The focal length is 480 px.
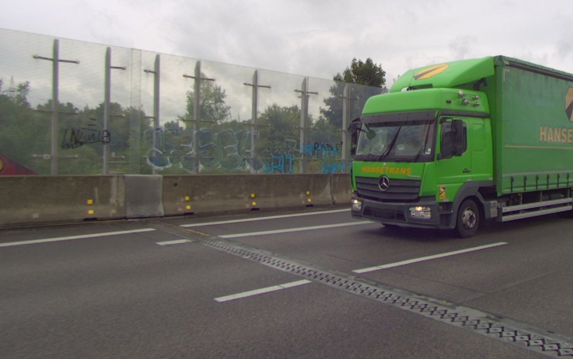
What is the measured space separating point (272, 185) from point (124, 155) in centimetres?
414

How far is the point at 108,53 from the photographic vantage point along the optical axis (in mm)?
12518

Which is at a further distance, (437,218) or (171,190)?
(171,190)

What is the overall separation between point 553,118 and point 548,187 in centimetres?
164

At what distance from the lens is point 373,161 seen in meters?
10.1

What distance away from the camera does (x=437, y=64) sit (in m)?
10.3

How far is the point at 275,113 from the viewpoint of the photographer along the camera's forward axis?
181ft

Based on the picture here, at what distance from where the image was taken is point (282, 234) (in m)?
9.69

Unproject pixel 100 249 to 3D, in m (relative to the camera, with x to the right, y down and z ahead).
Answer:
(-3.08, 1.12, 8.27)

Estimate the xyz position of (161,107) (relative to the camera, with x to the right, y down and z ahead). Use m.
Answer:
(-3.43, -1.91, 13.45)

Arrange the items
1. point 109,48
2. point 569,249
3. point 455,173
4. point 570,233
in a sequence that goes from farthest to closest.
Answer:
point 109,48 > point 570,233 > point 455,173 > point 569,249

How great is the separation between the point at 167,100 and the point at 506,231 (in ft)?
30.6

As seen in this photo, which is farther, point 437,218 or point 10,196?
point 10,196

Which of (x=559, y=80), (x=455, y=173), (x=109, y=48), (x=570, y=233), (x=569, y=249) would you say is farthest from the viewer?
(x=109, y=48)

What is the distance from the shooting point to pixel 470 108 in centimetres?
933

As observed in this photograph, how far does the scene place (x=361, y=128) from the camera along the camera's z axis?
1011cm

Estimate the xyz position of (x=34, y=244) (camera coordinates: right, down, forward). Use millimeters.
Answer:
(-4373, 1072, 8749)

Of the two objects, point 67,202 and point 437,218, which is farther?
point 67,202

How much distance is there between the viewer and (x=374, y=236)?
9464 mm

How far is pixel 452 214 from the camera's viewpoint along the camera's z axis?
30.0 ft

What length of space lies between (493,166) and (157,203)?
8.00 meters

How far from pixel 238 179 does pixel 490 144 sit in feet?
22.5

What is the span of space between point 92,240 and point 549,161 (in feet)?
33.3
